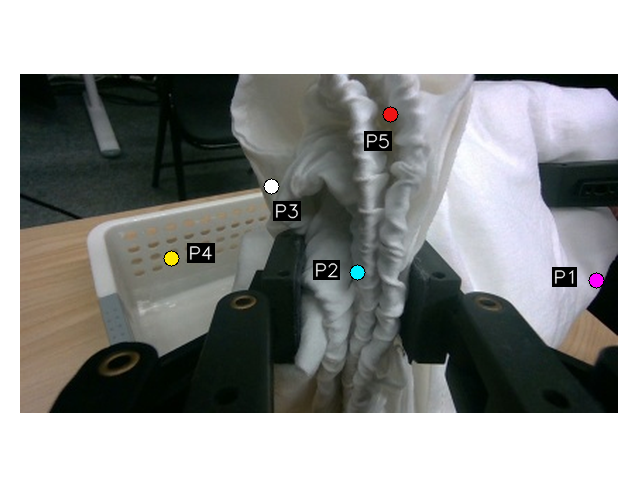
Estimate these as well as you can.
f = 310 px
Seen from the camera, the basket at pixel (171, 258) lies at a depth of 28 centimetres.
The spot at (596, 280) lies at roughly 17 centimetres from the camera.
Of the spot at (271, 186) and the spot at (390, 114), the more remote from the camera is the spot at (271, 186).
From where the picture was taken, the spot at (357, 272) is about 8 centimetres away.
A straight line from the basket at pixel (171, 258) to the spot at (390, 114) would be 26 centimetres long.
